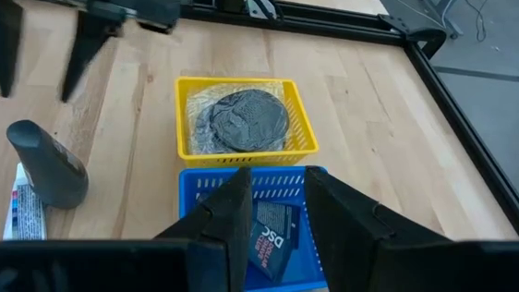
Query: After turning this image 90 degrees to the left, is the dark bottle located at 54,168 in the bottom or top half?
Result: bottom
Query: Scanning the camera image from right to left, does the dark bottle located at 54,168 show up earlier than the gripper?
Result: no
